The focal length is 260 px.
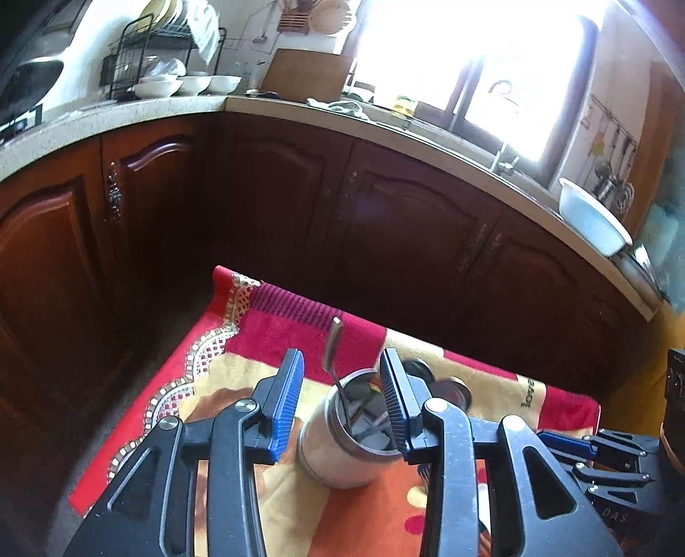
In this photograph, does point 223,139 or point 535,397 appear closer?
point 535,397

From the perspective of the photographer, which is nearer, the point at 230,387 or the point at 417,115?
the point at 230,387

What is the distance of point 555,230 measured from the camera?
51.6 centimetres

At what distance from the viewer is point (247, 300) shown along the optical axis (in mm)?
375

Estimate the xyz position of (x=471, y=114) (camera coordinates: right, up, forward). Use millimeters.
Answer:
(576, 776, 886)

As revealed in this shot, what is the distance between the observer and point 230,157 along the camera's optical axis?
66.0 centimetres

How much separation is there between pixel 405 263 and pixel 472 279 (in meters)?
0.199

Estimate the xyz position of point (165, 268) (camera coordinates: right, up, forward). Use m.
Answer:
(-0.534, 0.060, 0.665)

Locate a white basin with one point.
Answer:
(595, 223)

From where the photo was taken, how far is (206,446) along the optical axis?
0.209ft

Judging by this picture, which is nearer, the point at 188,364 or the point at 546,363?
the point at 188,364

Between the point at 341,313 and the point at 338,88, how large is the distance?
1023mm

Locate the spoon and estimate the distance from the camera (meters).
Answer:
(333,342), 0.184 meters

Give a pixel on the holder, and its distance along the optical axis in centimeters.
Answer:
[343,436], 17.9 centimeters

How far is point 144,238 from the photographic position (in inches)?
20.97

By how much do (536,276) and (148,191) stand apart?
1062mm

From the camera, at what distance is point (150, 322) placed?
657 mm

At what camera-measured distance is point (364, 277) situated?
77.7 centimetres

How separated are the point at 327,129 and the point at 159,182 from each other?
0.445m

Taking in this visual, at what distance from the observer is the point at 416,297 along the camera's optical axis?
0.766 m
